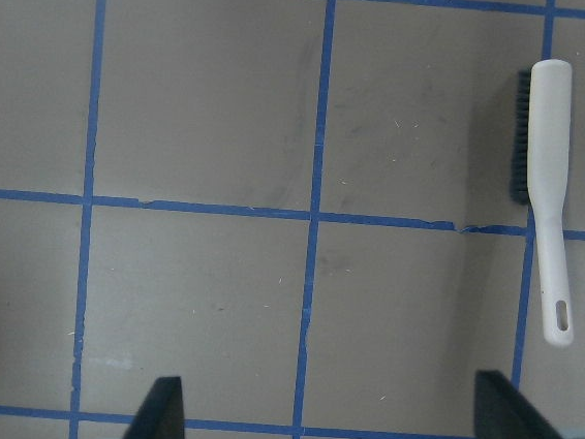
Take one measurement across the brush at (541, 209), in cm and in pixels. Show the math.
Physical size ≈ 28.6 cm
Edges: (540, 61), (542, 330)
Apparent size = √((542 - 540)² + (330 - 61)²) = 269 px
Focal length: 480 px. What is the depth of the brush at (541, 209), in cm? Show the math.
Distance = focal length × physical size / apparent size = 480 × 28.6 / 269 = 51.0 cm
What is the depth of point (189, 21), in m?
0.504
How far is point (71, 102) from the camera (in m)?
0.506
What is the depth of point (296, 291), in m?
0.521
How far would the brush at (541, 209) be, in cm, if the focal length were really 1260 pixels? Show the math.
Distance = focal length × physical size / apparent size = 1260 × 28.6 / 269 = 134.0 cm
